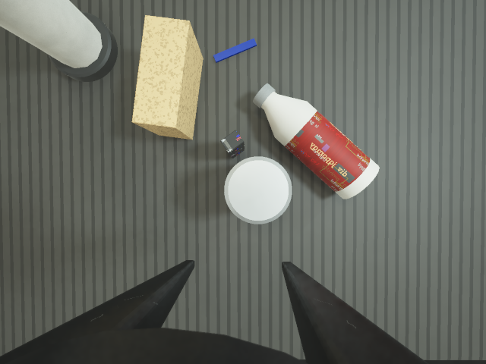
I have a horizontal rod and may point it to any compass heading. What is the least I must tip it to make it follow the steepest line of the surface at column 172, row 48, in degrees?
~0 deg
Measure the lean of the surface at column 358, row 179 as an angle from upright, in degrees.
~76 deg
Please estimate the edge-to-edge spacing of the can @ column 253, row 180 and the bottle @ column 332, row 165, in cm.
~3.3 centimetres
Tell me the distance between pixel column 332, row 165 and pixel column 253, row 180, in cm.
~11.9 centimetres
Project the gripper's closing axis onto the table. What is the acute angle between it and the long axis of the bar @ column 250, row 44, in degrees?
~22 deg
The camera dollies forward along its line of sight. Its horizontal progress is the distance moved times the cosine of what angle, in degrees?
~89 deg
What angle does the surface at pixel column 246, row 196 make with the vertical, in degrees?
~90 deg
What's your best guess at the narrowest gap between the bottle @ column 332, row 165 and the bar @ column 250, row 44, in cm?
~7.0 centimetres
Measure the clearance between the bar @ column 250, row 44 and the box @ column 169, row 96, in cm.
~1.5 centimetres
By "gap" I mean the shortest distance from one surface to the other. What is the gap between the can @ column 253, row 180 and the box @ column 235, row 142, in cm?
~1.7 centimetres
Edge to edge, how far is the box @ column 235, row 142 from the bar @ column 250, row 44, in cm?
~11.6 centimetres
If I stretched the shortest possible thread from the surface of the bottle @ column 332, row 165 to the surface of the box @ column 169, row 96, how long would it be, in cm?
~7.9 centimetres
